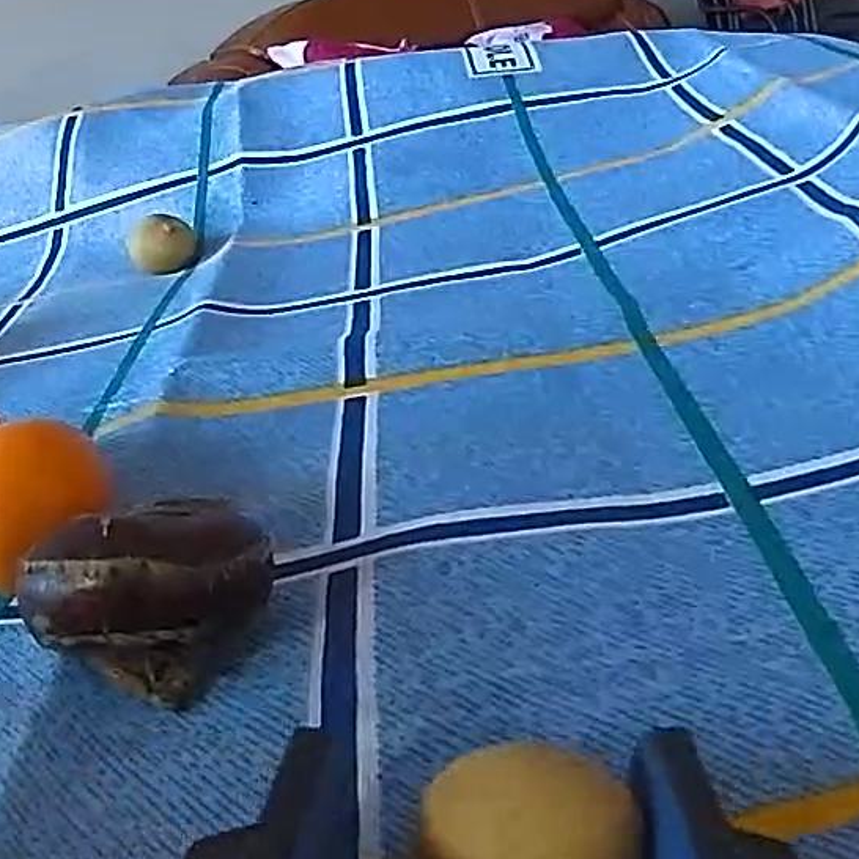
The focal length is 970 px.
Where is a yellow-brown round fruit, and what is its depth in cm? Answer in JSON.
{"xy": [527, 834], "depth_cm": 10.1}
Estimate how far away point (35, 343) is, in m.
0.329
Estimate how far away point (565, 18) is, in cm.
311.7
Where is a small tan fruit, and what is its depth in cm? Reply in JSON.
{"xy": [159, 244], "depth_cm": 38.0}
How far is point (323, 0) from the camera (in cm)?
271.6
